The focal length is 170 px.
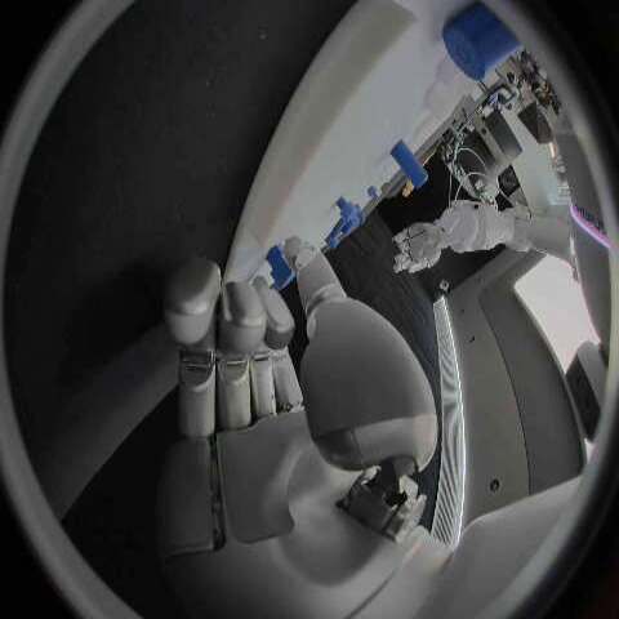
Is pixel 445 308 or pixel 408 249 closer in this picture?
pixel 408 249

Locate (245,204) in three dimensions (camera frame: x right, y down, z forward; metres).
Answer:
(-0.030, -0.042, 0.079)

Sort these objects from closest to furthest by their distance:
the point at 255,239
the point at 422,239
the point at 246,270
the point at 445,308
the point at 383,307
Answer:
the point at 255,239, the point at 246,270, the point at 422,239, the point at 383,307, the point at 445,308

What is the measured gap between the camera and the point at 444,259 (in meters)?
1.969

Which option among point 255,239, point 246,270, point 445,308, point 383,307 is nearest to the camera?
point 255,239

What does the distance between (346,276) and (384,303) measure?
0.439 meters

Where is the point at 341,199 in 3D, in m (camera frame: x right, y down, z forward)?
(0.029, -0.069, 0.124)

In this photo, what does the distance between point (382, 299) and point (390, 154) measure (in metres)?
1.391

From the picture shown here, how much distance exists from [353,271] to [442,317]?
1687 millimetres

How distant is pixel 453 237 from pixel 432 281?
250.3 centimetres

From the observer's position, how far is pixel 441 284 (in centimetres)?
210.4

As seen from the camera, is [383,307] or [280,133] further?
[383,307]

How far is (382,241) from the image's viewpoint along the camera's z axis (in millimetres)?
1907

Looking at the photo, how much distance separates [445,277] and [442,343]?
87.3 centimetres

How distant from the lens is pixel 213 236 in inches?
3.21

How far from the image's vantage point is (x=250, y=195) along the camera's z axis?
75 millimetres

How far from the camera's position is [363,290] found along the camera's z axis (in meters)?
1.276

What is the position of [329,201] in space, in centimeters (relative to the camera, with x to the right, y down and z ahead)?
(1.9, -6.3, 11.8)

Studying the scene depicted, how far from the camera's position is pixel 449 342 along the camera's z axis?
5.403 ft

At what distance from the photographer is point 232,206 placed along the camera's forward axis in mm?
77

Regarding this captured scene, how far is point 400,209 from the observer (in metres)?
2.156

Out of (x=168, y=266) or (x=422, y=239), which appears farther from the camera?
(x=422, y=239)

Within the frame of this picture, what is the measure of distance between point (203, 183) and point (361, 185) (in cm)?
15.4
